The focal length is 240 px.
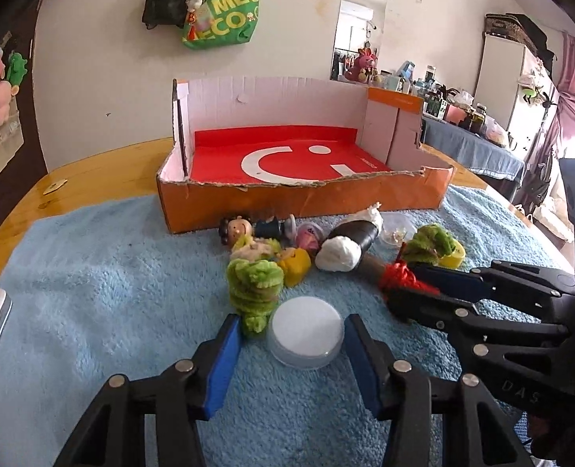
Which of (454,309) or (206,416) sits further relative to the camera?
(454,309)

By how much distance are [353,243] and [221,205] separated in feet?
0.298

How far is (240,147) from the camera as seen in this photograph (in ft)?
1.088

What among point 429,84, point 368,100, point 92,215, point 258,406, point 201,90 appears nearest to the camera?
point 258,406

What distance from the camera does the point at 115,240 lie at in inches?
6.52

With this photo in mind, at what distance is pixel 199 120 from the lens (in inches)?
11.83

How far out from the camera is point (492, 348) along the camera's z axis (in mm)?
66

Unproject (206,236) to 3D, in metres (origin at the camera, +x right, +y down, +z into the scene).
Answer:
(-0.060, 0.002, 0.174)

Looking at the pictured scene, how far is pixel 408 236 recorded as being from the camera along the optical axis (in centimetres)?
18.1

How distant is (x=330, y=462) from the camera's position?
66 mm

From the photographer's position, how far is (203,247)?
0.165 metres

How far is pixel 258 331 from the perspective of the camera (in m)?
0.113

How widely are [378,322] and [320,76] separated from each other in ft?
4.567

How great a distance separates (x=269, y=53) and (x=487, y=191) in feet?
3.897

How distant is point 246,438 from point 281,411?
0.020 meters

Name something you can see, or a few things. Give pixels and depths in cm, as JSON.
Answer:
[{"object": "small green fuzzy toy", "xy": [254, 290], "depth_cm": 11.0}, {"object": "yellow block", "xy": [295, 264], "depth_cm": 13.7}, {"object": "red floor", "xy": [293, 166], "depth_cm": 28.3}, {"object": "round white lid", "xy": [306, 331], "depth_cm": 10.8}, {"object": "doll", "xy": [238, 230], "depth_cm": 15.9}, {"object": "blue towel", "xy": [96, 299], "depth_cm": 11.9}]

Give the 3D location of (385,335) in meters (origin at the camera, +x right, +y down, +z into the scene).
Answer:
(0.054, 0.055, 0.118)

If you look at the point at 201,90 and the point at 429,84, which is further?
the point at 429,84
